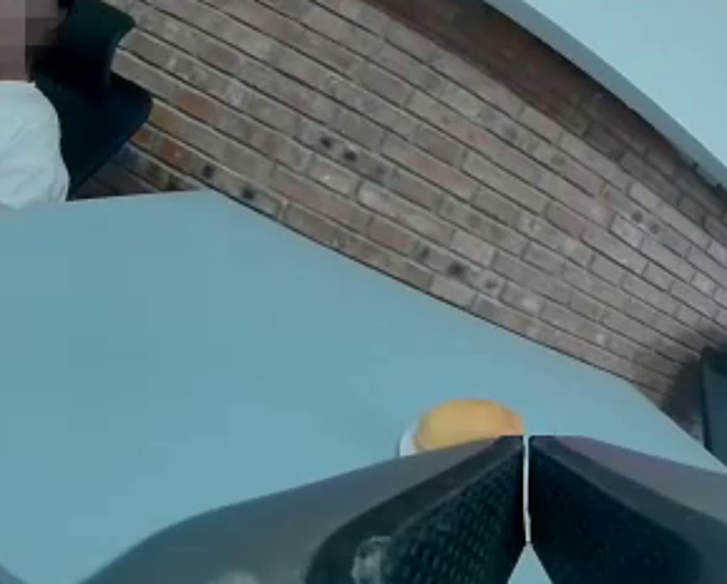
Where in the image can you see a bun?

<466, 424>

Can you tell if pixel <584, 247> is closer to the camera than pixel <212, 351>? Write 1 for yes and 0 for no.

0

